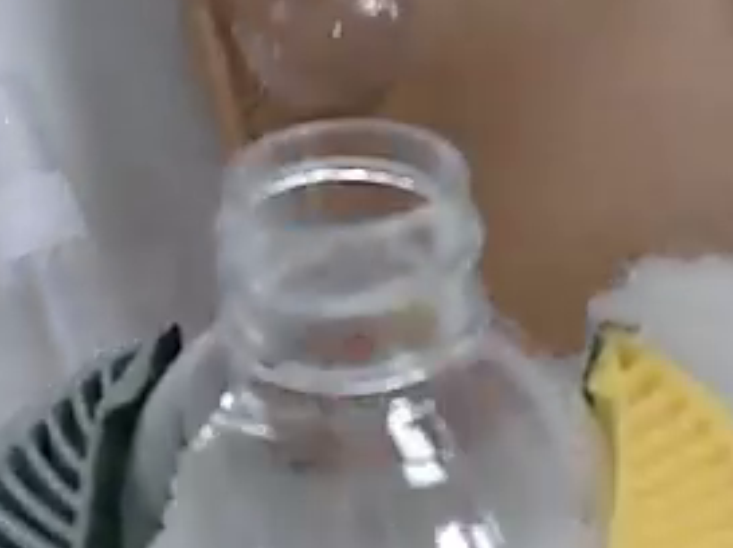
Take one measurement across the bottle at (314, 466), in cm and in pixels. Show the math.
Actual span: about 4.9 cm
Edges: (135, 466), (602, 466)
Span in pixels = 602 - 135 = 467 px
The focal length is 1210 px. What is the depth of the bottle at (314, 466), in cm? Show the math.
Distance from the camera = focal length * actual span / span in pixels = 1210 * 4.9 / 467 = 12.7 cm
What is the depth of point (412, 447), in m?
0.121
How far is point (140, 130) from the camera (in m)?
0.256
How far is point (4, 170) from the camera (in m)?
0.247
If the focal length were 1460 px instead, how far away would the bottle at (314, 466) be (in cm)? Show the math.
Distance from the camera = focal length * actual span / span in pixels = 1460 * 4.9 / 467 = 15.3 cm
